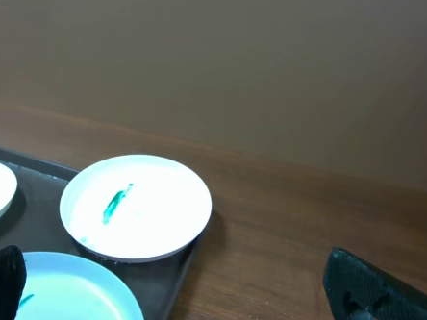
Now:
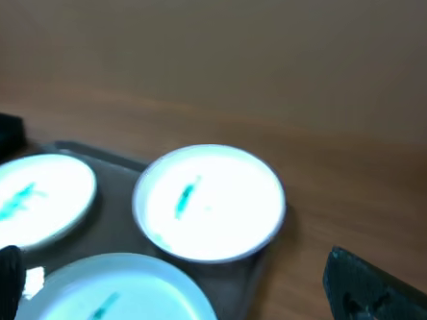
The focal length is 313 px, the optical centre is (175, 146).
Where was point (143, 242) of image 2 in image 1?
[67, 242]
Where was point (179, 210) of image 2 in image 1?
[108, 215]
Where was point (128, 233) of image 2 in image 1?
[50, 235]
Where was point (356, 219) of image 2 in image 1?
[277, 226]
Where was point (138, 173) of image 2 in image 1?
[66, 180]
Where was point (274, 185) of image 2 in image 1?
[205, 191]
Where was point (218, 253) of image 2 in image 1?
[146, 252]
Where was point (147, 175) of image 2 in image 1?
[78, 179]
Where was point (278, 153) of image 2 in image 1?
[208, 170]
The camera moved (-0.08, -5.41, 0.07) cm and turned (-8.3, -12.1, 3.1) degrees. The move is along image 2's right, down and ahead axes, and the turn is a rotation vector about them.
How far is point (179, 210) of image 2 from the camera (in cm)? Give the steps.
Same point in image 1: (108, 215)
Lens distortion: small
Without the rotation = (108, 215) rotated by (8.3, 12.1, -3.1) degrees = (178, 169)
Disparity in y = 169 − 210 = -41 px
Pixels from centre = 169 − 146 = 23 px
Depth = (focal length × move down − pixels from centre × move ahead) ÷ disparity = (313 × (-5.41) − 23 × 0.07) ÷ (-41) = (-1693.33 − 1.61) ÷ (-41) = -1694.94 ÷ (-41) = 41.3 cm
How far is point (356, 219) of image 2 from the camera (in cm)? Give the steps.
Same point in image 1: (277, 226)
Lens distortion: small
Without the rotation = (277, 226) rotated by (8.3, 12.1, -3.1) degrees = (356, 177)
Disparity in y = 177 − 219 = -42 px
Pixels from centre = 177 − 146 = 31 px
Depth = (focal length × move down − pixels from centre × move ahead) ÷ disparity = (313 × (-5.41) − 31 × 0.07) ÷ (-42) = (-1693.33 − 2.17) ÷ (-42) = -1695.5 ÷ (-42) = 40.4 cm
